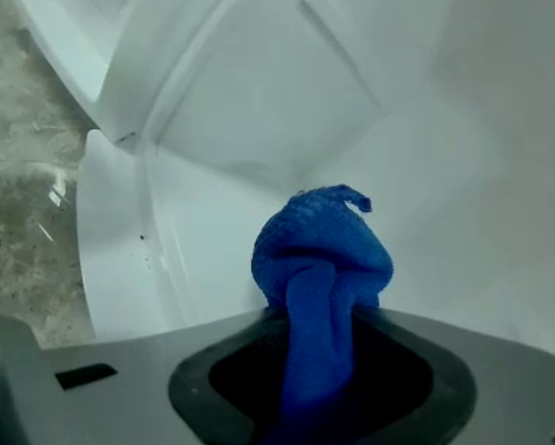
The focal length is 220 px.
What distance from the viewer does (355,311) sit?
0.093 m

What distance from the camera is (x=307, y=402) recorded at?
0.081 m

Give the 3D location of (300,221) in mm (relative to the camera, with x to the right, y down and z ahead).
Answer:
(10, 0, 99)

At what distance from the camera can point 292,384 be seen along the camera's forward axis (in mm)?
86

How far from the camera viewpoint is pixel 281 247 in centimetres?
10.4

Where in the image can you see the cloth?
(320,250)

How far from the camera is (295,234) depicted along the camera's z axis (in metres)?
0.101

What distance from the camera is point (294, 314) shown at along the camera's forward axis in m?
0.092

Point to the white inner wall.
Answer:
[504,124]

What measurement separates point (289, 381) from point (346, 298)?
45 mm

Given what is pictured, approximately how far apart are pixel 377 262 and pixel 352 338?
0.121 ft

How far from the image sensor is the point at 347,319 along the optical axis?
9.2cm

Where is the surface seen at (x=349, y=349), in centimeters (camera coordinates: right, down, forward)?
(3.0, 5.7, 8.8)

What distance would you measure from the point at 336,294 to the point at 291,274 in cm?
2.3

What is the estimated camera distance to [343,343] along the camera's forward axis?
0.089 meters
